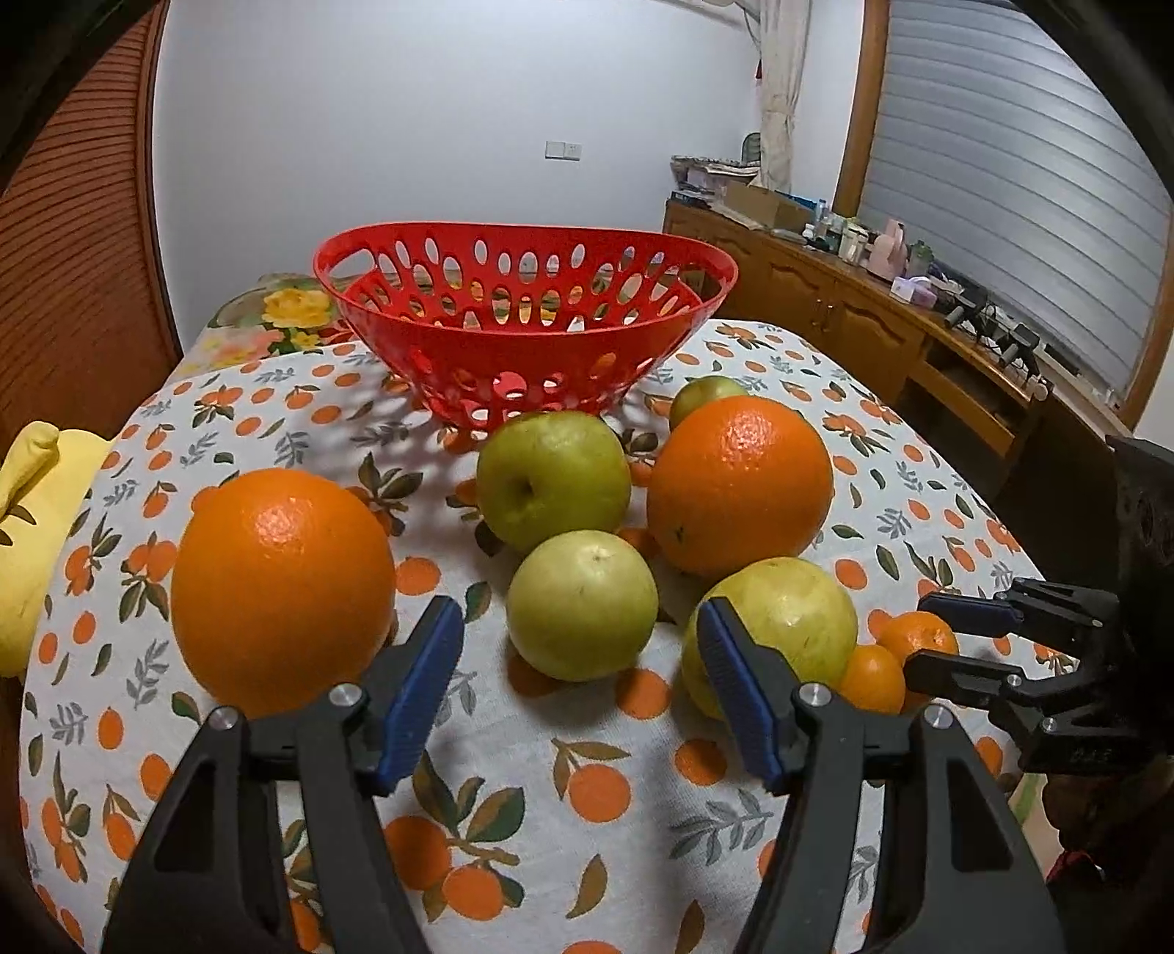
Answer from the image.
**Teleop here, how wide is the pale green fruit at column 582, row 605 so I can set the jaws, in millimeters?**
48 millimeters

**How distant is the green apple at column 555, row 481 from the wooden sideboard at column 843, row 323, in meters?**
1.470 meters

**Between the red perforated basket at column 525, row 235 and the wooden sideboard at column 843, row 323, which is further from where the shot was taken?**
the wooden sideboard

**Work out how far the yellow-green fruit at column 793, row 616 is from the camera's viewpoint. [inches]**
4.6 inches

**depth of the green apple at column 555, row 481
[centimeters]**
15.7 centimeters

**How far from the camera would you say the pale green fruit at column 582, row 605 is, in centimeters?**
12.8 centimeters

